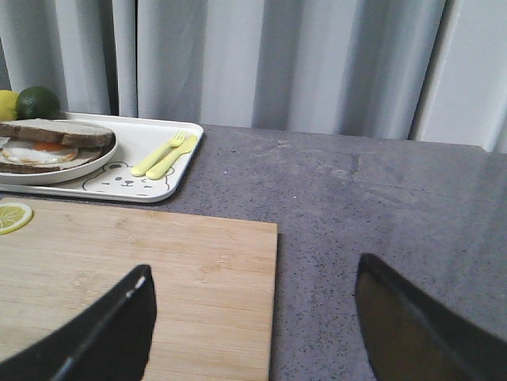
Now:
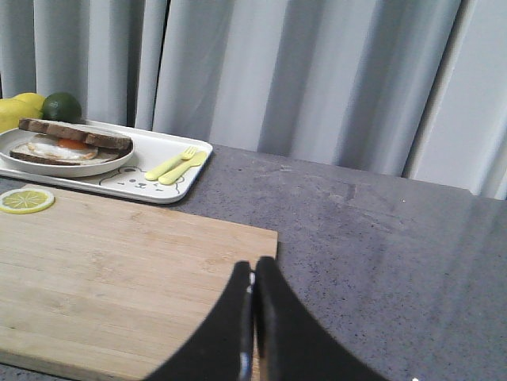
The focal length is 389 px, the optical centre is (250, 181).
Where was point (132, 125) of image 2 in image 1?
[116, 110]
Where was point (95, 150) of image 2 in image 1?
[75, 150]
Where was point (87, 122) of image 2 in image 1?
[67, 115]
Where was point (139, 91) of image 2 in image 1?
[118, 75]
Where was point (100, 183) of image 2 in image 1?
[83, 186]
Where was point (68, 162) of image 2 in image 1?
[46, 167]
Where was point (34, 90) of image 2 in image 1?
[8, 86]
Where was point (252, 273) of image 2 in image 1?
on the gripper
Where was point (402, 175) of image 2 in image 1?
[408, 137]
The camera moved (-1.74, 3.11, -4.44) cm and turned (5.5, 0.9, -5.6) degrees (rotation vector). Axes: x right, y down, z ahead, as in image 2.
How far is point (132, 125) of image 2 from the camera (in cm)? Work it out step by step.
Same point in image 1: (116, 110)
Lens distortion: small
Without the rotation = (116, 110) rotated by (-5.5, -0.9, 5.6) degrees = (117, 135)
Shift in x = 117 - 132 = -15 px
Pixels from centre = 117 - 250 = -133 px
Depth = (focal length * move right - pixels from centre * move ahead) / shift = (389 * (-1.74) - (-133) * (-4.44)) / (-15) = (-676.86 - 590.52) / (-15) = -1267.38 / (-15) = 84.5 cm
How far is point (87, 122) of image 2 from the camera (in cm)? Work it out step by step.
Same point in image 1: (67, 115)
Lens distortion: small
Without the rotation = (67, 115) rotated by (-5.5, -0.9, 5.6) degrees = (68, 135)
Shift in x = 68 - 87 = -19 px
Pixels from centre = 68 - 250 = -182 px
Depth = (focal length * move right - pixels from centre * move ahead) / shift = (389 * (-1.74) - (-182) * (-4.44)) / (-19) = (-676.86 - 808.08) / (-19) = -1484.94 / (-19) = 78.2 cm
